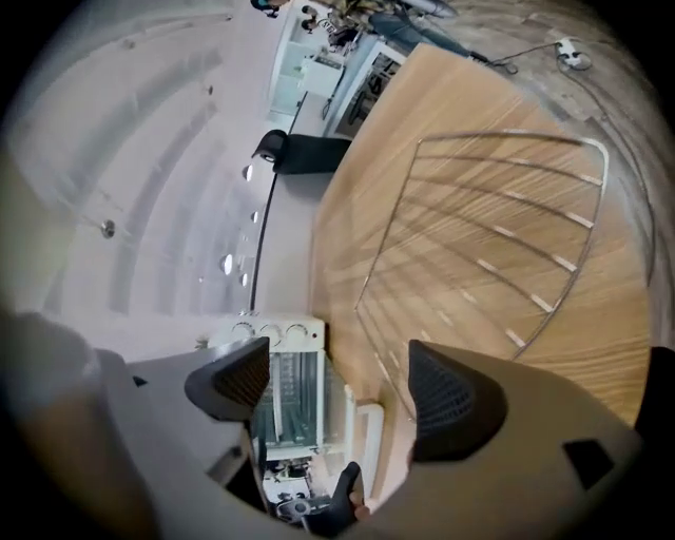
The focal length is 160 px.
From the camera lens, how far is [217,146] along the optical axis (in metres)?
3.405

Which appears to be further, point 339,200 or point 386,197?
point 339,200

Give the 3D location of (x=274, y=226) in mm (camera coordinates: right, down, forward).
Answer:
(-306, -185, 724)

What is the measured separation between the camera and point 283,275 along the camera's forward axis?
68.5 centimetres

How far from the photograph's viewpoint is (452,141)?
13.0 cm

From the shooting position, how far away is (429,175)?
164mm

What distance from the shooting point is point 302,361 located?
1.778 ft

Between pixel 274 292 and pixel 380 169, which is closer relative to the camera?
pixel 380 169

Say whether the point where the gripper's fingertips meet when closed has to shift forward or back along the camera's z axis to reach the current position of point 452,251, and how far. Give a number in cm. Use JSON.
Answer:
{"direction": "forward", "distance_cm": 2.6}

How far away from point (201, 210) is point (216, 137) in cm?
224.3

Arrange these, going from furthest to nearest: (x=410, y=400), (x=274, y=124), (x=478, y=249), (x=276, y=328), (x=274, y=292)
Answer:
(x=274, y=124) → (x=274, y=292) → (x=276, y=328) → (x=410, y=400) → (x=478, y=249)

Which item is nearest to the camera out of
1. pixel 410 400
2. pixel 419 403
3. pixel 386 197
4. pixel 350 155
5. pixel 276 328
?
pixel 419 403

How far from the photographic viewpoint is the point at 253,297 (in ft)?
2.021

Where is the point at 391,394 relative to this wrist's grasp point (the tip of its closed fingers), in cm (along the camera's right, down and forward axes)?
(7.9, 12.2, 6.5)

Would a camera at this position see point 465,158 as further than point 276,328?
No

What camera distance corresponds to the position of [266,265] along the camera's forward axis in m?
0.667

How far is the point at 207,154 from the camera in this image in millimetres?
3066

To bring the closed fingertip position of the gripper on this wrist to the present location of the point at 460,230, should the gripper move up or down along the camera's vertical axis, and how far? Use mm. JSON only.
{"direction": "up", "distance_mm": 85}

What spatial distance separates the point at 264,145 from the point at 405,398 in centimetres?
108.4

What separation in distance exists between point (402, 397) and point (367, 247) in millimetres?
236

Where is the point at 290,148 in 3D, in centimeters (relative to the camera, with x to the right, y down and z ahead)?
(-27.6, -67.5, 77.9)

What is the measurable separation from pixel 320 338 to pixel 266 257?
0.460 metres

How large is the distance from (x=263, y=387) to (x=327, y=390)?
36.3 centimetres

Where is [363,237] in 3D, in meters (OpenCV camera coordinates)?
(0.048, -0.052, 0.301)

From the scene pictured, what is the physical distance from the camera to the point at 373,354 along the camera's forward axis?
0.225 meters

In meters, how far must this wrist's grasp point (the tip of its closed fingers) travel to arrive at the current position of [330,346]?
0.333

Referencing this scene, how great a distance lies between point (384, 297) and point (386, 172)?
0.212 m
